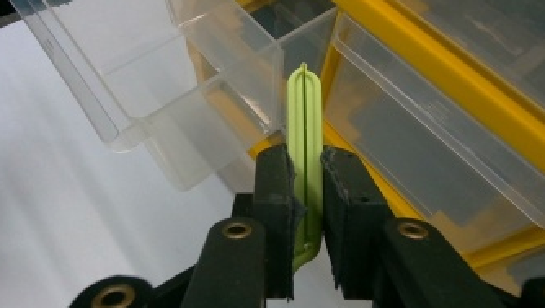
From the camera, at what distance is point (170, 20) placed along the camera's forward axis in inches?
9.73

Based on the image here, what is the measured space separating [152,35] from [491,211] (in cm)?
22.7

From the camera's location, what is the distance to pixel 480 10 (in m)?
0.117

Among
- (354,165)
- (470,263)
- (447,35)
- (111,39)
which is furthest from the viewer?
(111,39)

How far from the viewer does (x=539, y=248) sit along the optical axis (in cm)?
14.2

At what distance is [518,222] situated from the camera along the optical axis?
5.73 inches

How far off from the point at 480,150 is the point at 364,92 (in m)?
0.066

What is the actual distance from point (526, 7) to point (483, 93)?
2.8cm

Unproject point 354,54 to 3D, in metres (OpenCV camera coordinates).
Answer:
(0.037, -0.044, 0.157)

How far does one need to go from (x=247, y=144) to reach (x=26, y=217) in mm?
229

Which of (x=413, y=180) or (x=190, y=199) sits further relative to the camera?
(x=190, y=199)

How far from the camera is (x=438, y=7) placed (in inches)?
4.97

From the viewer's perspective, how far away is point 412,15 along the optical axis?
0.443 feet

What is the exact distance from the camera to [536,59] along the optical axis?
4.38 inches

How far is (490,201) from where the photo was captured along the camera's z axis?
0.498 feet

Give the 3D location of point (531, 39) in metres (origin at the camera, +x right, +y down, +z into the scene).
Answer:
(0.082, -0.036, 0.110)

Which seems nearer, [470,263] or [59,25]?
[59,25]
